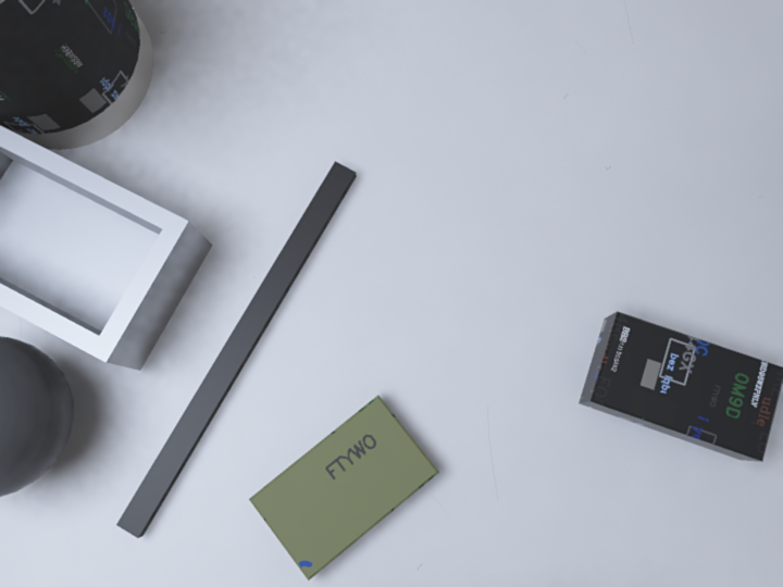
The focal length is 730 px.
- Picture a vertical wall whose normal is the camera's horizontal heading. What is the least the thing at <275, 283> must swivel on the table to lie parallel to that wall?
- Approximately 61 degrees.
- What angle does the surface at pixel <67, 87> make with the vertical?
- Approximately 0 degrees.
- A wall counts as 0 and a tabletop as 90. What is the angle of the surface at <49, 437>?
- Approximately 13 degrees.
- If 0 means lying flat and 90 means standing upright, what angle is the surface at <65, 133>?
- Approximately 89 degrees.
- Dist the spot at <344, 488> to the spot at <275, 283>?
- Approximately 3.0 in.
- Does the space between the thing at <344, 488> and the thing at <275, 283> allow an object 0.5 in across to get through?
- Yep.
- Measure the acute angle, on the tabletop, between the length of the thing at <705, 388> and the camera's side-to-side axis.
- Approximately 19 degrees.
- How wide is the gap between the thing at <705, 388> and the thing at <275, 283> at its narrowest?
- Approximately 4.1 in.
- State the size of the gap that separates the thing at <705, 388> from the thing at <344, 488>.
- Approximately 2.1 in.
